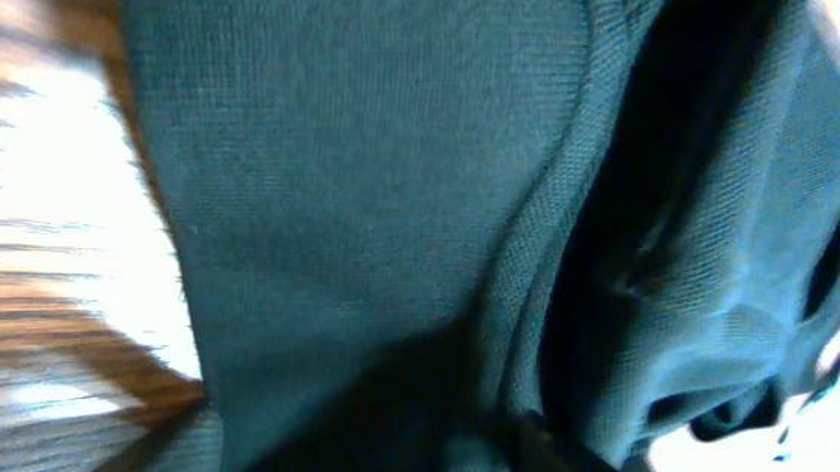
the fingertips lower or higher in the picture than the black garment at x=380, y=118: lower
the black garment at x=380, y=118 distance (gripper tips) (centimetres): 5.9
